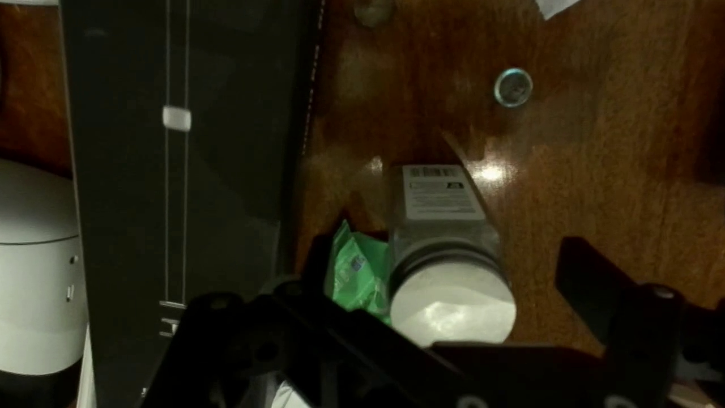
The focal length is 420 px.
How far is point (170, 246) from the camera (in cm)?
17.9
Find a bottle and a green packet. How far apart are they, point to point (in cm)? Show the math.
Bottle: at (451, 304), depth ≈ 13.3 cm
Green packet: at (355, 279), depth ≈ 22.6 cm
Difference in the image plane ≈ 3.4 cm
Depth difference = 22.6 - 13.3 = 9.3 cm
Total distance = √(difference in the image plane² + depth difference²) = √(3.4² + 9.3²) = 9.9 cm
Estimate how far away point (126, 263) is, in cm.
18.3
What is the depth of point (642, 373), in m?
0.078
